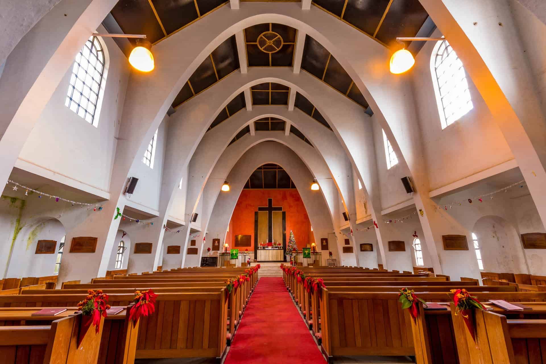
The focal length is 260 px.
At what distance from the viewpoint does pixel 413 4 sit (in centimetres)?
612

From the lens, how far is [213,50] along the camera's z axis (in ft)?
28.6

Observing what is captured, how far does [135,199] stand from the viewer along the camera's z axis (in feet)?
26.1

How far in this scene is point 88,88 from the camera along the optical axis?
20.1ft

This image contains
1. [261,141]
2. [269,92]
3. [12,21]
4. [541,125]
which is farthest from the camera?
[261,141]

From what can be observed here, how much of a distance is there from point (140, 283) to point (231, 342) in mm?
1978

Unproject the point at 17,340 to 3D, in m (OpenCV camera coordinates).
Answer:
(-1.58, 0.98, 1.61)

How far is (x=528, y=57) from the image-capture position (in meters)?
4.16

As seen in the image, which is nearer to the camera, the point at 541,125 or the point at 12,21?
the point at 12,21

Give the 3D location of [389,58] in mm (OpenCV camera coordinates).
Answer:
(3298, -3483, 7324)

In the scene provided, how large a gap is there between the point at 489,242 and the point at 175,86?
1060cm

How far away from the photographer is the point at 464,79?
565 cm

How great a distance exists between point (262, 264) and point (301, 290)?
483 inches

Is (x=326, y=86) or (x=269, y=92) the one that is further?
(x=269, y=92)

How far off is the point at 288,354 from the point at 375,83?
6.88m

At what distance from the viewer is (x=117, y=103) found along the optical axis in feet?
23.4

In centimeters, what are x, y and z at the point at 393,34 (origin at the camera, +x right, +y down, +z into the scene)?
(329, -404, 708)

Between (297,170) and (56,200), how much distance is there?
45.5 feet

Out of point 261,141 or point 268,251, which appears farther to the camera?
point 268,251

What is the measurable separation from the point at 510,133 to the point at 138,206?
29.2ft

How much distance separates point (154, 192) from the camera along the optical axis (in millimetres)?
9312

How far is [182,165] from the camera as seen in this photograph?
9.87m

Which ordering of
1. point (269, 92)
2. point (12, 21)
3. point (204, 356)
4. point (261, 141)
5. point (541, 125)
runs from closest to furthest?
point (12, 21) < point (204, 356) < point (541, 125) < point (269, 92) < point (261, 141)
